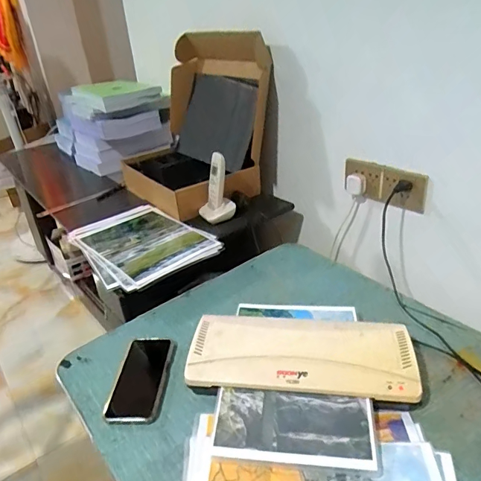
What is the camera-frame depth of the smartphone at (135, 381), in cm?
67.1
